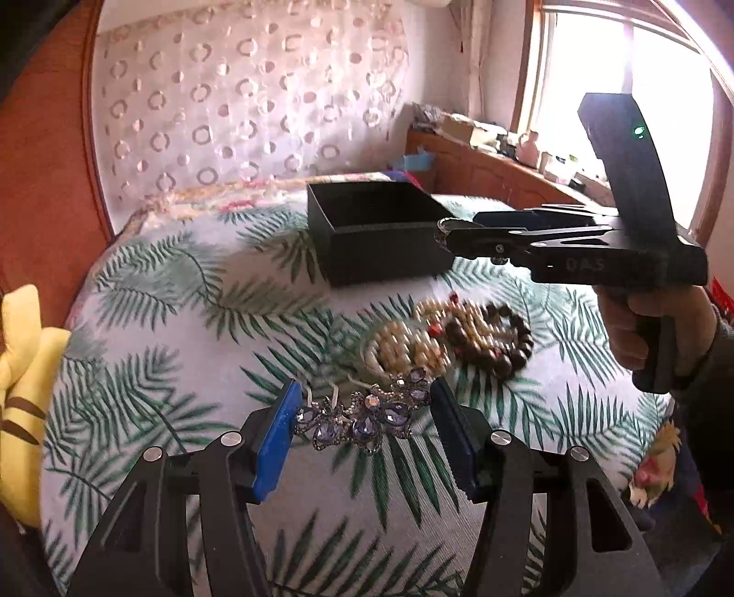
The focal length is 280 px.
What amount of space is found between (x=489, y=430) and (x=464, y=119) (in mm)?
2038

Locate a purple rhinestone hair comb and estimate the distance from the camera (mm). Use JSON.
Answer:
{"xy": [367, 423], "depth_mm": 116}

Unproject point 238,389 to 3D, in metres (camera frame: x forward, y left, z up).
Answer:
(0.163, 0.082, -0.049)

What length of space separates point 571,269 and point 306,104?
6.974 ft

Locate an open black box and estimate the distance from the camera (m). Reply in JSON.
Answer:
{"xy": [376, 230], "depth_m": 0.211}

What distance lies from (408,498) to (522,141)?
1899 mm

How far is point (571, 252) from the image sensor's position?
0.105 m

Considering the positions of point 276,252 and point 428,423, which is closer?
point 428,423

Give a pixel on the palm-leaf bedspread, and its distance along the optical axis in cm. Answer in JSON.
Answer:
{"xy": [184, 322], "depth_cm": 19.8}

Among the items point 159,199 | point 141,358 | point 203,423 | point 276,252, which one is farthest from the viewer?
point 159,199

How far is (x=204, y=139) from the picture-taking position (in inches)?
56.54

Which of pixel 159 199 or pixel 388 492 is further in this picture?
pixel 159 199

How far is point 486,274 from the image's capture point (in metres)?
0.287

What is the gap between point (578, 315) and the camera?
25.3 centimetres

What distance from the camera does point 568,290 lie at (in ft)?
0.952

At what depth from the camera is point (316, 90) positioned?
151.5 cm

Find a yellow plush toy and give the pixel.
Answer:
(23, 368)

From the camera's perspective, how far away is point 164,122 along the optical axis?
3.933ft

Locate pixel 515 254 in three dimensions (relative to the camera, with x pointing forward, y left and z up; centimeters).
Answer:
(14.0, -8.3, 3.2)

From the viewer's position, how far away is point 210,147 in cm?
148.9

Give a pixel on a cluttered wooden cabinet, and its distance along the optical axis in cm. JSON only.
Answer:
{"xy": [505, 170], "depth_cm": 129.8}

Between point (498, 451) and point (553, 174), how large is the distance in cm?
159.1
